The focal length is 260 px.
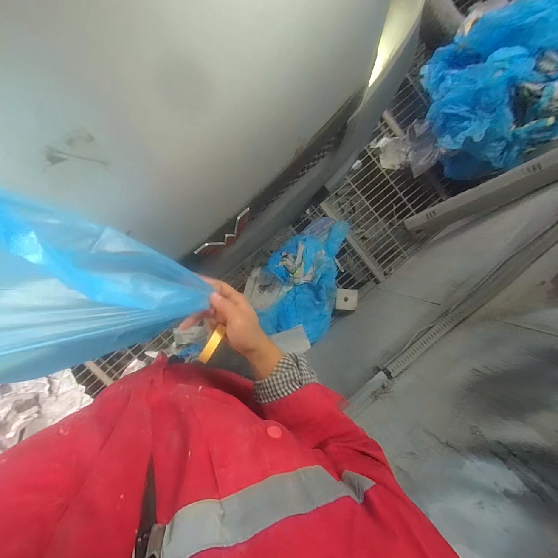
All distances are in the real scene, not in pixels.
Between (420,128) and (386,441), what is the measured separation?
55.21 inches

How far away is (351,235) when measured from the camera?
4.547 feet

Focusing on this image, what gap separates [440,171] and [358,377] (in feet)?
3.797

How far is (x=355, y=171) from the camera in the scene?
1.423 metres

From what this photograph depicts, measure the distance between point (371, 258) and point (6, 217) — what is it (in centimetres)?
143.5

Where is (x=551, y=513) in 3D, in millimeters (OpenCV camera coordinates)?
(382, 329, 346)

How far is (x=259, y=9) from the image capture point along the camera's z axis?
405 mm

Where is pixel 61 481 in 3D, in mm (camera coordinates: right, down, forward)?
(-167, 156, 195)

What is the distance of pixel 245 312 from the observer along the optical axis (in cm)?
40.4

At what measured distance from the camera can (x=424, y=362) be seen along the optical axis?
789 mm

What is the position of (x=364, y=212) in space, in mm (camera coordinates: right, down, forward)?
(478, -371, 1434)

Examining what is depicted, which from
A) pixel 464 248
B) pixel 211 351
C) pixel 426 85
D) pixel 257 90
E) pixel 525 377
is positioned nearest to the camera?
pixel 211 351

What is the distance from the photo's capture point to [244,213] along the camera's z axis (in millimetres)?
567

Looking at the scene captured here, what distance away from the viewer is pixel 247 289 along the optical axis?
54.47 inches

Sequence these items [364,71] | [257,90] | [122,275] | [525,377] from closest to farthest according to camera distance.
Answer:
[122,275], [257,90], [364,71], [525,377]

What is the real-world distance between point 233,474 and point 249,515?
32 mm

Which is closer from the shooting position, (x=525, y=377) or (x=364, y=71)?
(x=364, y=71)

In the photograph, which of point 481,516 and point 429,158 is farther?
point 429,158

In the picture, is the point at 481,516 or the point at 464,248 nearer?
the point at 481,516

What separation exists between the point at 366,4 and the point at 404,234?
1111 millimetres

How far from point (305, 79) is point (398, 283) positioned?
1042 millimetres

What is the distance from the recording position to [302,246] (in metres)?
1.302

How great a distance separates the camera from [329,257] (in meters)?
1.309
